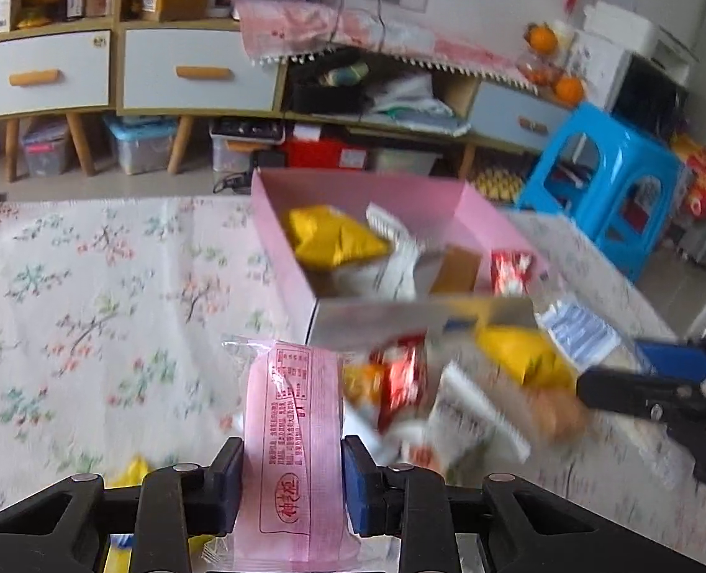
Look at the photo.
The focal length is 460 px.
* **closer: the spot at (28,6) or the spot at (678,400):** the spot at (678,400)
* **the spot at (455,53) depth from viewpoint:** 1147 mm
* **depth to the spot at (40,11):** 782 mm
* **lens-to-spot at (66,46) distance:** 781 mm
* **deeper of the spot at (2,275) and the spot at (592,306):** the spot at (592,306)
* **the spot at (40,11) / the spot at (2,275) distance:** 936 mm
